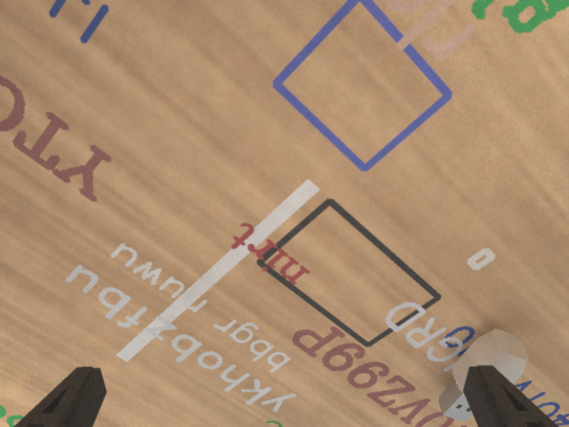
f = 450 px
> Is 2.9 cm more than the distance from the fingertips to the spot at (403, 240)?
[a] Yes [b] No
[b] No
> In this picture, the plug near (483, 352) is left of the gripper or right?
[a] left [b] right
[b] right
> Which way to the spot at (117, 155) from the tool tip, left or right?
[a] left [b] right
[a] left
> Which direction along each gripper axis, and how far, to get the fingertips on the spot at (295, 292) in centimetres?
right by 0.3 cm; up by 1.3 cm; forward by 1.9 cm
